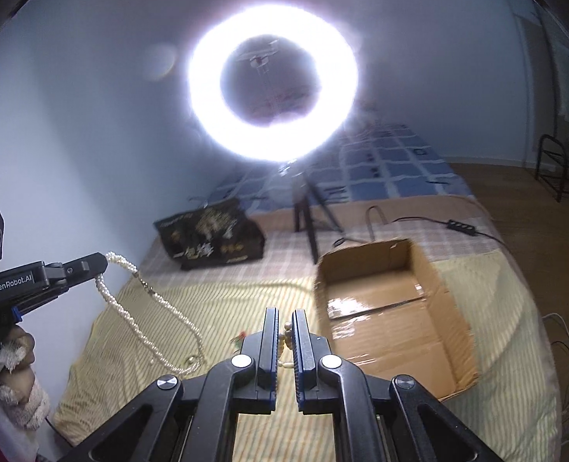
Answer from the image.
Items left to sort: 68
Query: Calculate the distance from the point at [319, 353] to the point at [336, 59]. Give it in cm. Tell me briefly.
Result: Looks like 37.8 cm.
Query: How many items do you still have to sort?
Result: 68 items
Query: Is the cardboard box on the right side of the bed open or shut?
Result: The box is open.
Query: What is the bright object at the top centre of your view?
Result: It is a lit ring light.
Query: Can you estimate how far the striped bedspread @ [127, 333] is from the point at [250, 163], in cm? Tell me briefly.
Result: Best guess: 103.1 cm.
Query: From the camera, how far is the point at [218, 63], in cm? Answer in a sentence.
Result: It's 31.5 cm away.
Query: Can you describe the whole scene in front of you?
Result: You are looking across a bed with a striped cover, with a bright ring light on a tripod standing towards the back. A cardboard box sits on the right, a dark patterned pouch lies on the left, and a string of white beads hangs from another gripper at the left edge. Your own black gripper fingers are at the bottom, and a wooden floor shows on the right.
Query: depth from camera for the striped bedspread @ [127, 333]
Give it in cm. Tell me briefly.
Result: About 41.9 cm from the camera.
